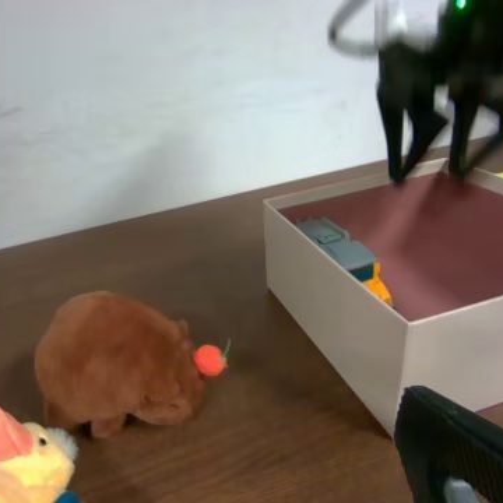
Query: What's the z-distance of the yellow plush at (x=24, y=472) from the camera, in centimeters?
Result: about 24.1 cm
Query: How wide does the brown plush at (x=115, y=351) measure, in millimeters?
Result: about 104 mm
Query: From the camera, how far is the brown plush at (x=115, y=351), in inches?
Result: about 11.2 in
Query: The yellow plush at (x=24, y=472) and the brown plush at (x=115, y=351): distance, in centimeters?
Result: about 8.2 cm
